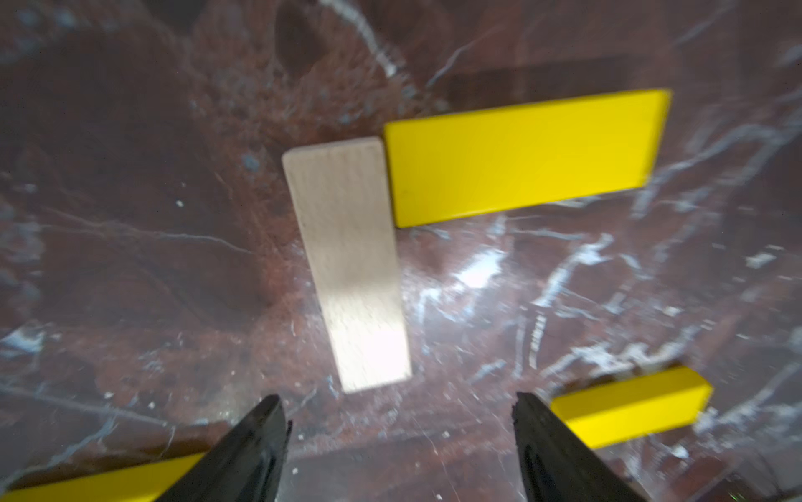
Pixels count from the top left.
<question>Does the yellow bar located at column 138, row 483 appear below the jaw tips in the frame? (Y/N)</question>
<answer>Y.</answer>
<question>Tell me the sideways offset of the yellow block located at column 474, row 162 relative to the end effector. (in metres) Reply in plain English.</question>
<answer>To line the gripper up with the yellow block located at column 474, row 162, it needs to move 0.023 m to the right.</answer>
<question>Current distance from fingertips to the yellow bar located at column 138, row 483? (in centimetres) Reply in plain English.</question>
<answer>From the end effector fingertips to the yellow bar located at column 138, row 483 it is 12.9 cm.</answer>
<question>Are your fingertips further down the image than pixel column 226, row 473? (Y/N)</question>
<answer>N.</answer>
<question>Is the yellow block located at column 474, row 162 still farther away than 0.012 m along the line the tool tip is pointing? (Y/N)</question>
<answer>Y</answer>
